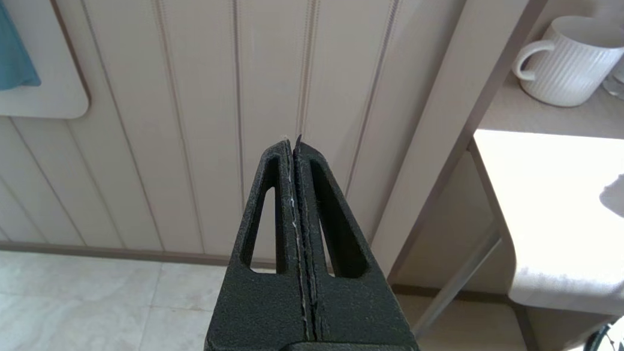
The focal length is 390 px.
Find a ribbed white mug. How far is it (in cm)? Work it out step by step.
Position in the image: (580, 48)
Endpoints: (543, 36), (601, 81)
Apparent size = sqrt((601 - 543)^2 + (81 - 36)^2) = 73 px
Physical size: about 8.9 cm
Depth = focal length * physical size / apparent size = 390 * 8.9 / 73 = 47.5 cm
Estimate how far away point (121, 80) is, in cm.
67.1
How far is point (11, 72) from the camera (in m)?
0.62
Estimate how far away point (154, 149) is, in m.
0.79
